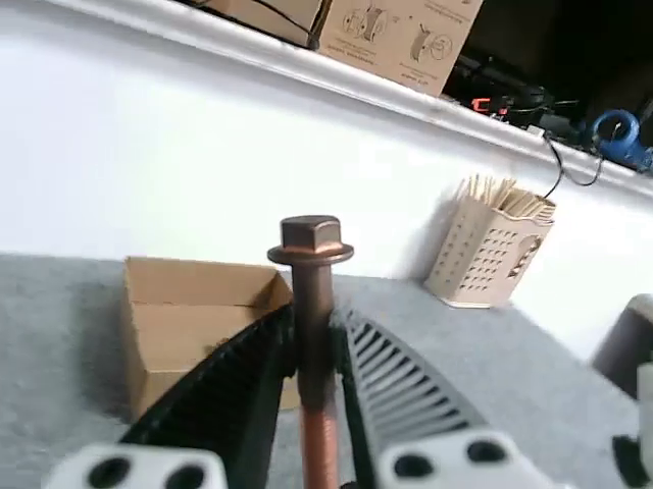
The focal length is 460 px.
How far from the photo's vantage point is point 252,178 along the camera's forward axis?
0.527 m

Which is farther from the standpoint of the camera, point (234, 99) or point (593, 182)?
point (593, 182)

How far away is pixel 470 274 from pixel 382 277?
5.17 inches

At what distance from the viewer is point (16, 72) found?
383 mm

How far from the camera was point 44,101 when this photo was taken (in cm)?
40.1

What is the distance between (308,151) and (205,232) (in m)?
0.154

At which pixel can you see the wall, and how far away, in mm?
[154, 154], 464 mm

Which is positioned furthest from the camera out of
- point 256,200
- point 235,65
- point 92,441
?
point 256,200

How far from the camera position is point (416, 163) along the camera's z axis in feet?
2.073

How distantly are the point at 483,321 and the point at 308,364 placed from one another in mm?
615

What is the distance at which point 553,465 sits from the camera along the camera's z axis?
0.443 meters

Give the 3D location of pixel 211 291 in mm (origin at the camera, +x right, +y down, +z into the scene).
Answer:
(-117, 49, 464)

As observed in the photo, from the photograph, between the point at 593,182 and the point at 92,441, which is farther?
the point at 593,182

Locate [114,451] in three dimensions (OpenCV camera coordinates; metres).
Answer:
(-0.035, 0.034, 0.076)

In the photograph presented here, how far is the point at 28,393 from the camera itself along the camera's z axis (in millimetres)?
315

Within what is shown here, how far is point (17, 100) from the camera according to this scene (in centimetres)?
39.2

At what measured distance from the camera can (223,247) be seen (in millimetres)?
549

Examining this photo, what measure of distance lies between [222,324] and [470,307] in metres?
0.422
